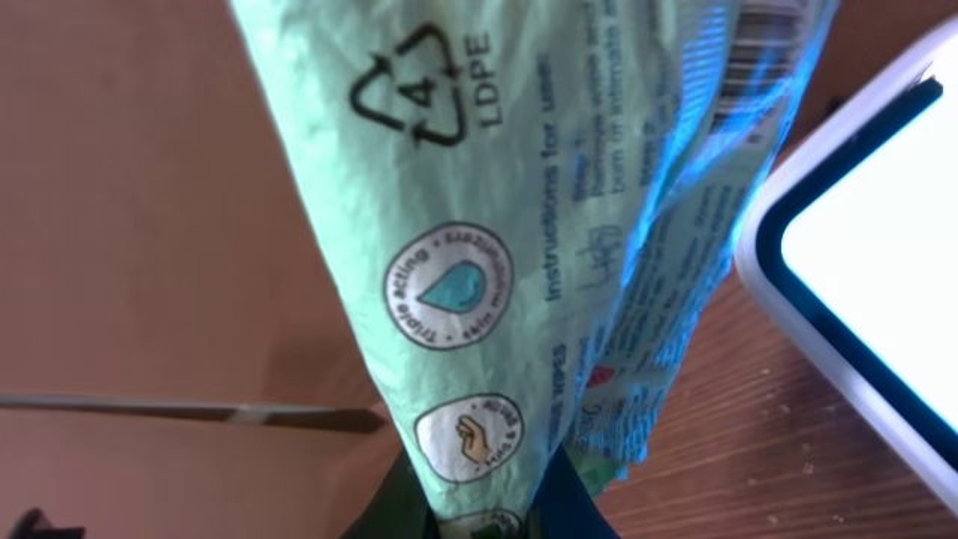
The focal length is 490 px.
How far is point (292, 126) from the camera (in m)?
0.047
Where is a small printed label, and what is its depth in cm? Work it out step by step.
Position in the image: (470, 431)
Edges: (427, 458), (519, 412)
Apparent span = sqrt((519 - 427)**2 + (458 - 412)**2) = 103 px
Physical span ~ 1.3 cm
Depth = focal length * physical span / apparent span = 490 * 1.3 / 103 = 6.2 cm
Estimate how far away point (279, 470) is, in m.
0.719
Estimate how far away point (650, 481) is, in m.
0.257
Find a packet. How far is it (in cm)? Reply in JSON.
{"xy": [530, 141], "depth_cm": 5.2}
